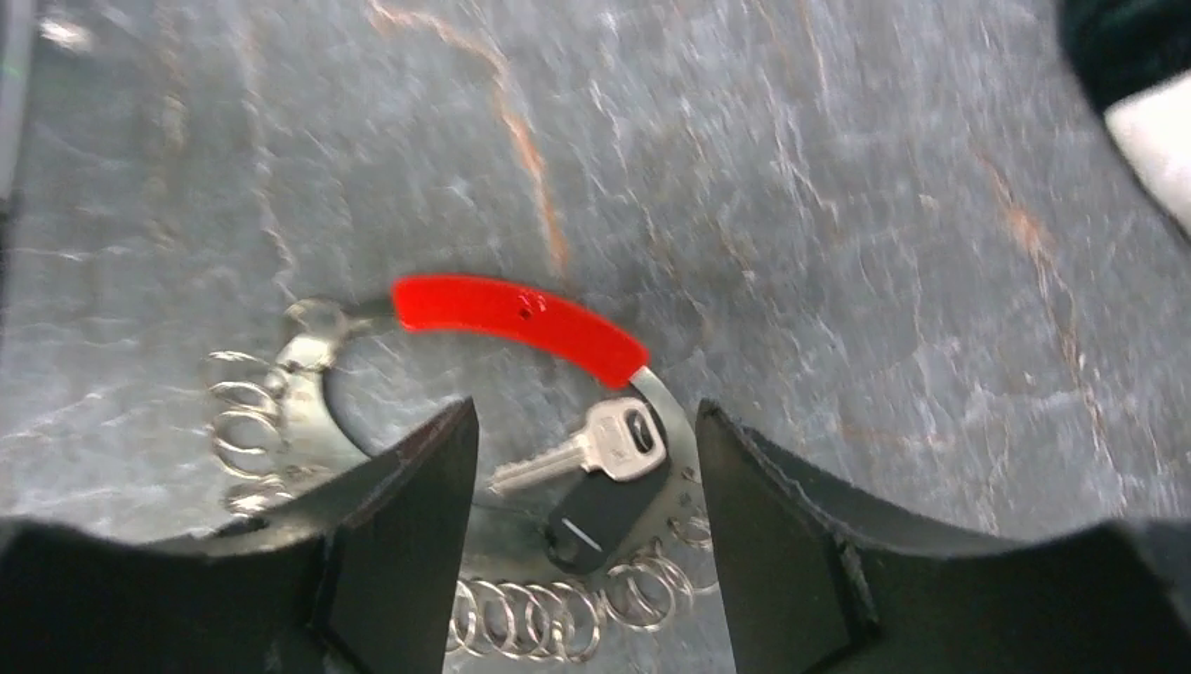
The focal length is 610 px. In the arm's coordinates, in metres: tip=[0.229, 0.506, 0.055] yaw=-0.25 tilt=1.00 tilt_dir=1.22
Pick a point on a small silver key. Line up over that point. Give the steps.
Small silver key: at (618, 445)
Spot straight below the gripper: (567, 406)
Error right in the picture ≈ 0.017 m
Error up in the picture ≈ -0.012 m
Picture right, in the arm's axes = (cos(yaw), sin(yaw)) = (cos(-0.25), sin(-0.25)) = (0.969, -0.247)
Picture up, in the arm's axes = (-sin(yaw), cos(yaw)) = (0.247, 0.969)
Move = error right * picture right + error up * picture up = 0.017 * (0.969, -0.247) + (-0.012) * (0.247, 0.969) = (0.014, -0.016) m
Goal = tip + move = (0.229, 0.506) + (0.014, -0.016) = (0.243, 0.490) m
Distance to move = sqrt(0.014^2 + (-0.016)^2) = 0.021 m
Lined up to begin with (within 0.02 m)? 0.021 >= 0.02, so no
